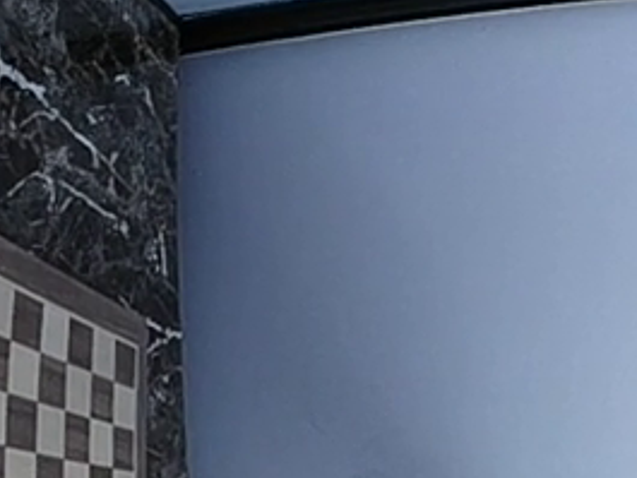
In terms of distance to the camera, between the surface at (63, 423) and the surface at (554, 469) the larger belongs to the surface at (554, 469).
The surface at (616, 229) sits 0.732 metres from the camera.
Looking through the camera, the surface at (256, 279) is about 0.807 metres away.
Looking at the surface at (66, 380) and the surface at (551, 166), the one further back is the surface at (551, 166).
